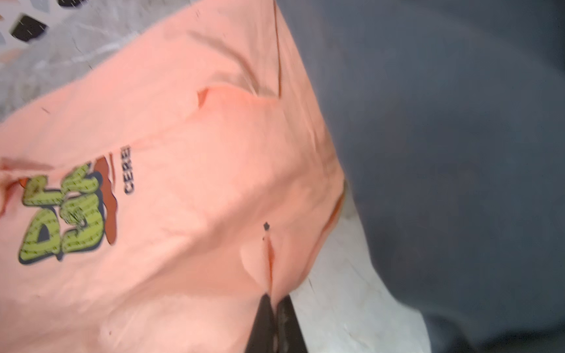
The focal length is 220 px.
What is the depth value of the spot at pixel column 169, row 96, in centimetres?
It's 25.6 cm away.

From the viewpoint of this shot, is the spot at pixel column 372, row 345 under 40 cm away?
yes

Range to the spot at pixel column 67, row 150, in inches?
11.4 in or so.

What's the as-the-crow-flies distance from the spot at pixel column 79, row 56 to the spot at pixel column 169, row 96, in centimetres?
Best guess: 18.4 cm.

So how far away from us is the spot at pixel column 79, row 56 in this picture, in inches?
It's roughly 12.2 in from the lens.

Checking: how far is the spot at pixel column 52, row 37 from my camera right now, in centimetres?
Looks like 33.6 cm.

